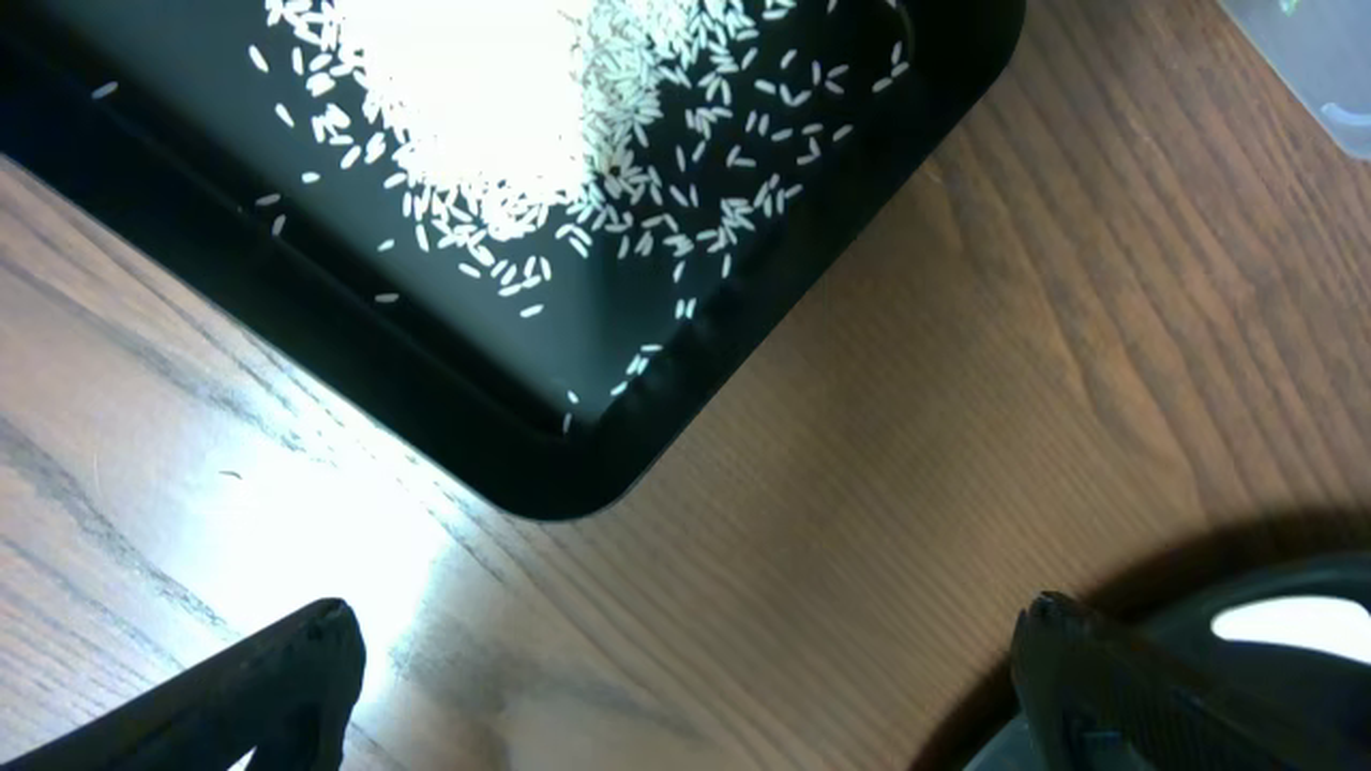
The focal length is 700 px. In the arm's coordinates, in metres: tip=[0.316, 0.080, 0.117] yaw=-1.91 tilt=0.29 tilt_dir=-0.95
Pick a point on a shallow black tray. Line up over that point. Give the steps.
Shallow black tray: pixel (116, 150)
Going straight down, the gripper lands at: (624, 422)
Error right in the image ~ -0.125 m
Error up in the image ~ 0.072 m
Image right, in the arm's axes = (cos(yaw), sin(yaw)) = (cos(-1.91), sin(-1.91)) = (-0.333, -0.943)
Image up, in the arm's axes = (-sin(yaw), cos(yaw)) = (0.943, -0.333)
Move = error right * image right + error up * image up = -0.125 * (-0.333, -0.943) + 0.072 * (0.943, -0.333) = (0.110, 0.094) m
New position = tip + move = (0.316, 0.080) + (0.110, 0.094) = (0.426, 0.174) m
Distance to move = sqrt(0.110**2 + 0.094**2) = 0.145 m
Lined up before moving (within 0.02 m)? 0.145 >= 0.02, so no
